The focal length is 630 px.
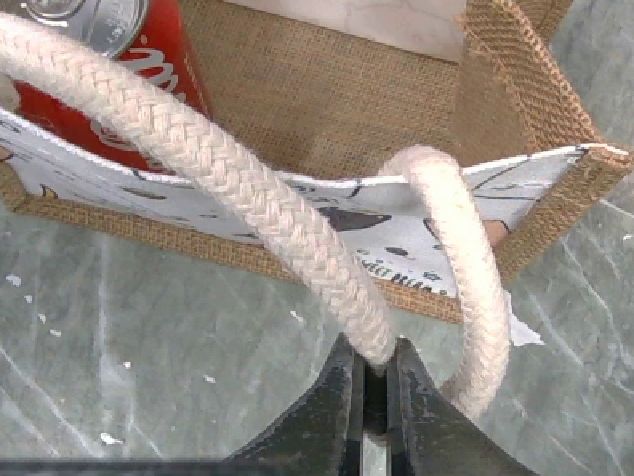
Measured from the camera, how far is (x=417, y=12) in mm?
290

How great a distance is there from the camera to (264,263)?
29.0cm

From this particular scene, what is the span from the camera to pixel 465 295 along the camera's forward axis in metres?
0.132

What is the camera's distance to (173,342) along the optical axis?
286 mm

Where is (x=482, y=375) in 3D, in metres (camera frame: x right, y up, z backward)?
(0.036, -0.030, -0.133)

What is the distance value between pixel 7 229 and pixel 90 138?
0.111 meters

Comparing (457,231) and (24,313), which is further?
(24,313)

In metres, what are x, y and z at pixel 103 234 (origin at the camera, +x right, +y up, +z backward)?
(-0.097, 0.001, -0.299)

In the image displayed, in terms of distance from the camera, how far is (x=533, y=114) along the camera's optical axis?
169 millimetres

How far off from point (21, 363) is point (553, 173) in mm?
240

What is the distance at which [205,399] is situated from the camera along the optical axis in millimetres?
279

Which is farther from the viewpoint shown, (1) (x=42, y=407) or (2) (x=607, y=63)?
(2) (x=607, y=63)

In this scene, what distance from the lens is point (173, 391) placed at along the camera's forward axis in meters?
0.280

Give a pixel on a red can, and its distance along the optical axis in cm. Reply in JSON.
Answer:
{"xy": [85, 8], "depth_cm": 19.8}

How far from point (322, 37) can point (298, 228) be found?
234 millimetres

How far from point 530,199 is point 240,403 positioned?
6.50 inches

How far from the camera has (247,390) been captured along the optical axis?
28.0 cm

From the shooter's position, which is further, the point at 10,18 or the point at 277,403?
the point at 277,403
